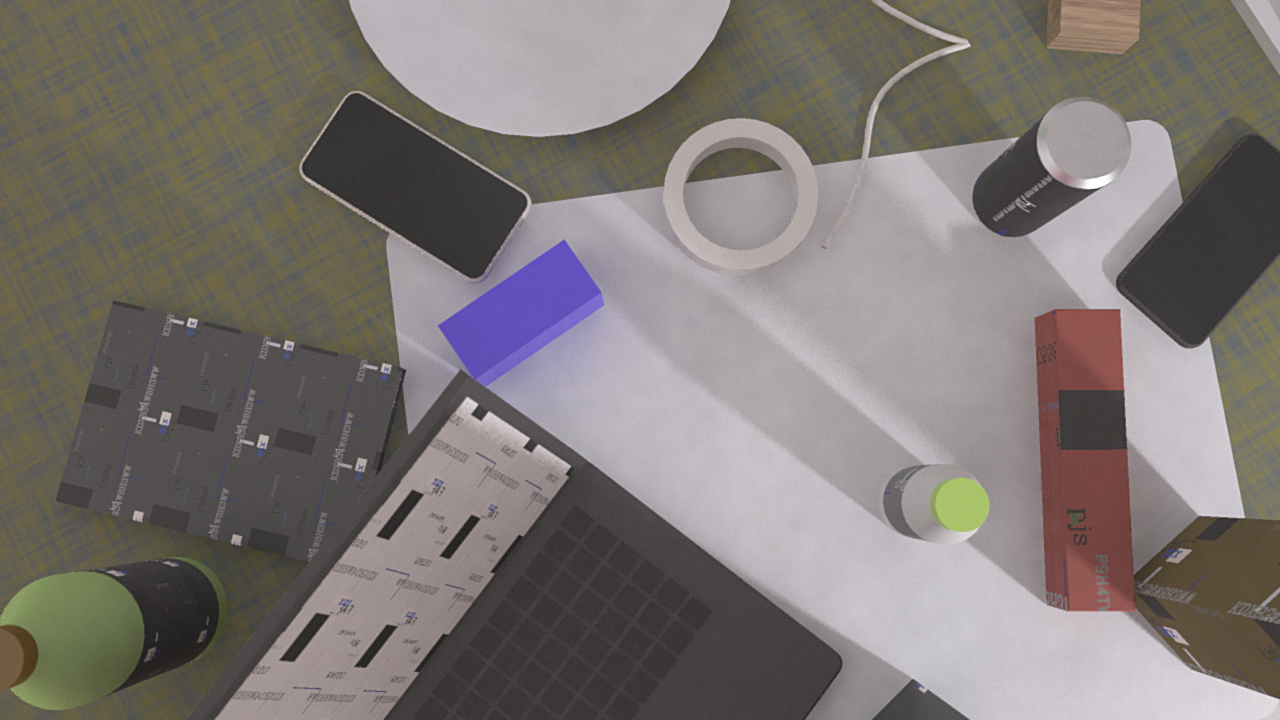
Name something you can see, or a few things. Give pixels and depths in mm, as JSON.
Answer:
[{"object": "can", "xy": [1052, 167], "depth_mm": 630}]

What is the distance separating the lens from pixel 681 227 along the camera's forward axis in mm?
737

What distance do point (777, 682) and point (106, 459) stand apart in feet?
1.499

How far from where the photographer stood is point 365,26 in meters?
0.754

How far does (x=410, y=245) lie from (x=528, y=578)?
0.233 metres

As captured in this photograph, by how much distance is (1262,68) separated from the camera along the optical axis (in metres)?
0.773

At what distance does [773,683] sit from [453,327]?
302mm

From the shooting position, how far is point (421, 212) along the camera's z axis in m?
0.755

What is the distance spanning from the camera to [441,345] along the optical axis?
753mm

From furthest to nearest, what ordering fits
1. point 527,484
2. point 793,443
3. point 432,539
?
point 793,443, point 527,484, point 432,539

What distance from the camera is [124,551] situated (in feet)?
2.425

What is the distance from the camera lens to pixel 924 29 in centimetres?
77.2

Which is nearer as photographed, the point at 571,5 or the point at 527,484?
the point at 527,484

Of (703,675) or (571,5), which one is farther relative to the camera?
(571,5)

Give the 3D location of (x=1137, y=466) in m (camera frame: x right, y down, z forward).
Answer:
(0.327, 0.070, 0.743)

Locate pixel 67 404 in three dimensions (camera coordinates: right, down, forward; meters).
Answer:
(-0.380, 0.030, 0.750)

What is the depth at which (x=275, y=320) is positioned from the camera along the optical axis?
0.756 m

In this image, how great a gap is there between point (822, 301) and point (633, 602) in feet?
0.768
